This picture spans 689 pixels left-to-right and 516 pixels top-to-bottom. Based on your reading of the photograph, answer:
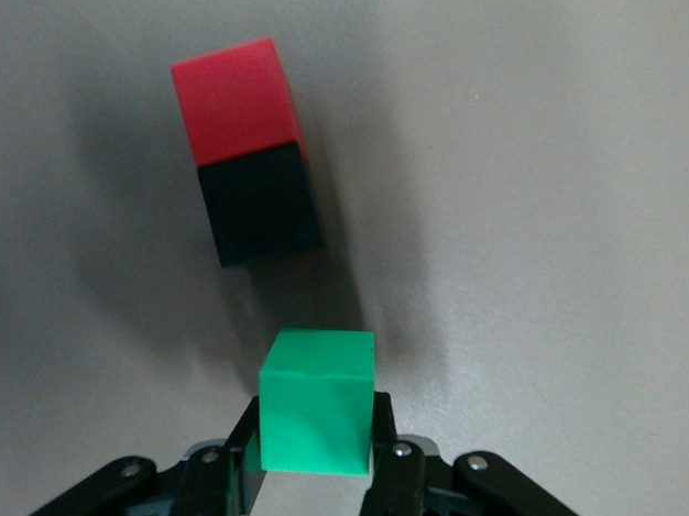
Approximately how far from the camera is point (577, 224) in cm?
17.0

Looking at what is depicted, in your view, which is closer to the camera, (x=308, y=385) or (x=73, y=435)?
(x=308, y=385)

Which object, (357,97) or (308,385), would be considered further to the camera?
(357,97)

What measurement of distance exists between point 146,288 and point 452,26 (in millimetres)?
161

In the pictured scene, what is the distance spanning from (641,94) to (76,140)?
228 millimetres

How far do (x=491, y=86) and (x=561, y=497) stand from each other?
0.555ft

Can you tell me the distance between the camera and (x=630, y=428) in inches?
6.70

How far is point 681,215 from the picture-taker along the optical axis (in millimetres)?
170

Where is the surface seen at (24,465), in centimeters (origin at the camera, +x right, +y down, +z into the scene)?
(-12.8, 8.3, 16.9)

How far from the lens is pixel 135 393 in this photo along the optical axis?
0.169 metres

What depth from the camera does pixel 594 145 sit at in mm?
170

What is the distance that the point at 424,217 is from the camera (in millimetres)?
170

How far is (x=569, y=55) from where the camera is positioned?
17.0 centimetres

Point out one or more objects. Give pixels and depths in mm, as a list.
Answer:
- green cube (318, 403): 126 mm
- black cube (262, 204): 135 mm
- red cube (234, 100): 135 mm

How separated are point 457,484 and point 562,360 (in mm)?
89

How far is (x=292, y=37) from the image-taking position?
0.170 metres

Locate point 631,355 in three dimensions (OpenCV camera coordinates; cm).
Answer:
(11.6, 4.0, 17.0)
